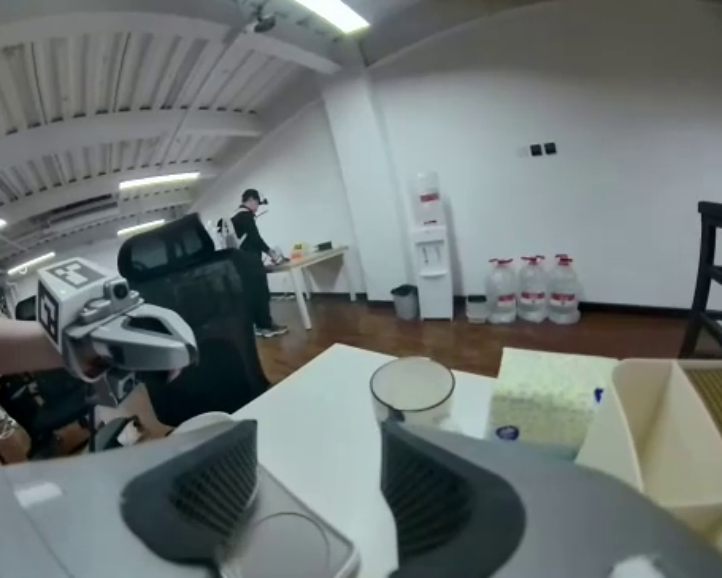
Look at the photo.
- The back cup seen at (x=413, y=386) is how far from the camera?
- Depth: 0.22 m.
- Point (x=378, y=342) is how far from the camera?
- Depth: 2.12 m.
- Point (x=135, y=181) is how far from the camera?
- Depth: 2.55 m.
